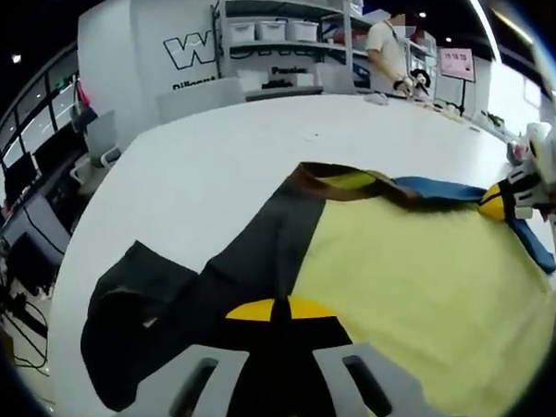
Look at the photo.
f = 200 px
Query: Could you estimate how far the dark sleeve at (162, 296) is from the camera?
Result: 11.6 cm
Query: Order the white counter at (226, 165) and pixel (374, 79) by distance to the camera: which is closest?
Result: the white counter at (226, 165)
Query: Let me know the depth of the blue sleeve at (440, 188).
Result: 18.0 cm
